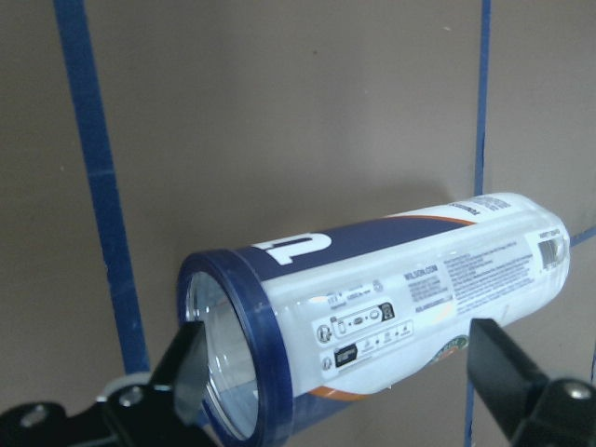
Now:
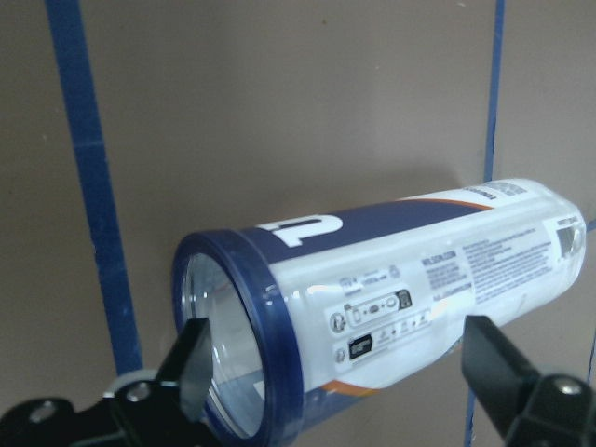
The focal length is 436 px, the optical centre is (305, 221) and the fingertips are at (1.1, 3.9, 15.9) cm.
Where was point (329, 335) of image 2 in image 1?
[316, 345]
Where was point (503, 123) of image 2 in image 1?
[492, 138]
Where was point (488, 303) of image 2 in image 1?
[469, 313]
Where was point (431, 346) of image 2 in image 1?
[415, 355]
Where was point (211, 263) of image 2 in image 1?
[212, 280]
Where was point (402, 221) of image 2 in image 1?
[388, 237]
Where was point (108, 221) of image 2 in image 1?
[119, 242]
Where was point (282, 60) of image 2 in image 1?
[277, 89]
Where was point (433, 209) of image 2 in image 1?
[418, 226]
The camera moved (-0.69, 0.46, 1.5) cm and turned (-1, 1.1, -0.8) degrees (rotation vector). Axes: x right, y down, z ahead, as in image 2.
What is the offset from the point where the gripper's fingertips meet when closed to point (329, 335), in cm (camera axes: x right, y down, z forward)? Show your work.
Same point in image 1: (316, 345)
Lens distortion: small
Corrected for the turn = (316, 345) rotated by (1, -1.1, 0.8) degrees = (306, 337)
Parallax in x = 306 - 329 = -23 px
Pixels from centre = 306 - 305 = 1 px
Depth = (focal length · move right - pixels from centre · move ahead) / parallax = (436 · (-0.69) - 1 · 1.5) / (-23) = (-300.84 - 1.5) / (-23) = -302.34 / (-23) = 13.1 cm
Right of the camera = (x - centre x) · depth / focal length = (329 - 305) · 13.1 / 436 = 0.7 cm
Down from the camera = (y - centre y) · depth / focal length = (335 - 221) · 13.1 / 436 = 3.4 cm
Offset = (right, down, depth) - fingertips = (0.7, 3.4, 13.1) - (1.1, 3.9, 15.9) = (-0.4, -0.5, -2.8) cm
Would the fingertips close on that exact spot? maybe
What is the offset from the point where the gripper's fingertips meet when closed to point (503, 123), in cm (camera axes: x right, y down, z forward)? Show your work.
Same point in image 1: (492, 138)
Lens distortion: small
Corrected for the turn = (492, 138) rotated by (1, -1.1, 0.8) degrees = (484, 133)
Parallax in x = 484 - 503 = -19 px
Pixels from centre = 484 - 305 = 179 px
Depth = (focal length · move right - pixels from centre · move ahead) / parallax = (436 · (-0.69) - 179 · 1.5) / (-19) = (-300.84 - 268.5) / (-19) = -569.34 / (-19) = 30.0 cm
Right of the camera = (x - centre x) · depth / focal length = (503 - 305) · 30.0 / 436 = 13.6 cm
Down from the camera = (y - centre y) · depth / focal length = (123 - 221) · 30.0 / 436 = -6.7 cm
Offset = (right, down, depth) - fingertips = (13.6, -6.7, 30.0) - (1.1, 3.9, 15.9) = (12.5, -10.6, 14.1) cm
Would the fingertips close on that exact spot? no
